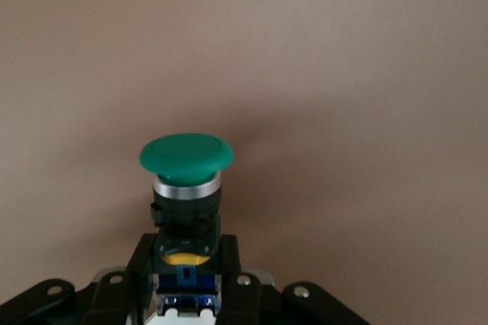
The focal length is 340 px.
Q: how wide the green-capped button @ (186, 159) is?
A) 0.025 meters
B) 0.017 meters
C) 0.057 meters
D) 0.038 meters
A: D
